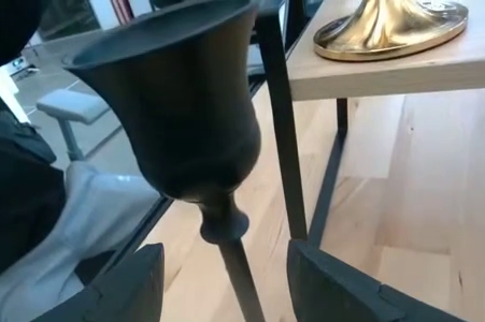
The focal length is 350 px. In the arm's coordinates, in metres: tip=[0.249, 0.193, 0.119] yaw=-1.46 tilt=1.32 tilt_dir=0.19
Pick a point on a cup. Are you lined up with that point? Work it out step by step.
Cup: pixel (179, 107)
Where the gripper would land if lowered vertically: (229, 253)
Gap right in the image ≈ 0.001 m
Gap up in the image ≈ -0.004 m
Image right, in the arm's axes = (cos(yaw), sin(yaw)) = (cos(-1.46), sin(-1.46)) = (0.111, -0.994)
Image up, in the arm's axes = (-sin(yaw), cos(yaw)) = (0.994, 0.111)
Move = gap right · image right + gap up · image up = 0.001 · (0.111, -0.994) + (-0.004) · (0.994, 0.111) = (-0.004, -0.001) m
Target = tip + move = (0.249, 0.193) + (-0.004, -0.001) = (0.245, 0.192) m
Length of the move = √((-0.004)² + (-0.001)²) = 0.004 m
Lined up (within 0.02 m)? 0.004 < 0.02, so yes
